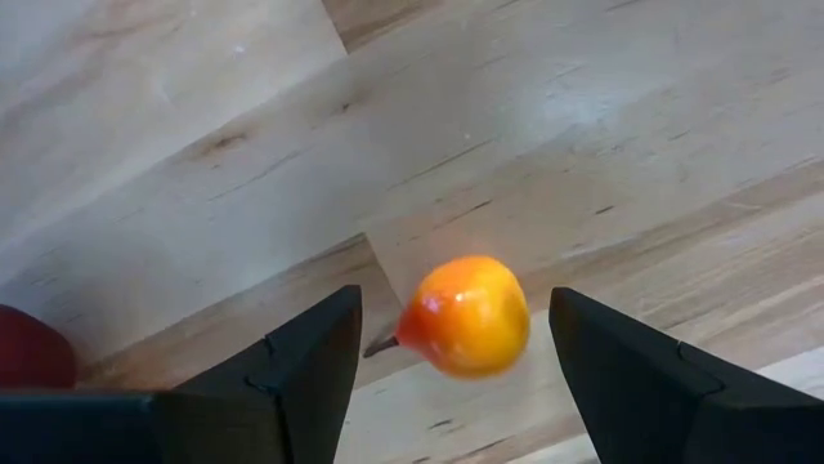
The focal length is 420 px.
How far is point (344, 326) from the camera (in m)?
0.087
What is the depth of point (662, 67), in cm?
10.6
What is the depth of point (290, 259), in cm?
12.4
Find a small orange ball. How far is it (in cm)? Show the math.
Pixel: (465, 320)
Edge pixels: (437, 368), (505, 266)
Size in pixels = sqrt((505 - 437)**2 + (368 - 266)**2) = 123 px
Actual size ~ 3.3 cm
Distance = focal length * actual size / size in pixels = 420 * 3.3 / 123 = 11.3 cm
